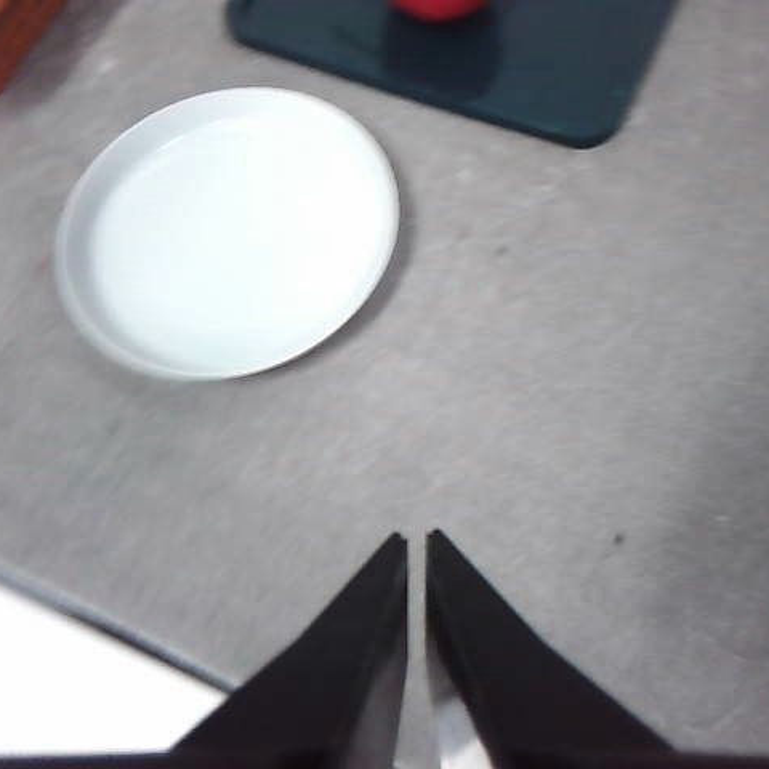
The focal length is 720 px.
Input: Edge to edge, how wide is the plate located at <228, 233>?
[A] 0.475 meters
[B] 0.186 meters
[C] 0.298 meters
[D] 0.117 meters
Output: B
Input: What is the depth value of the plate located at <228, 233>?
[A] 0.412 meters
[B] 0.667 meters
Output: A
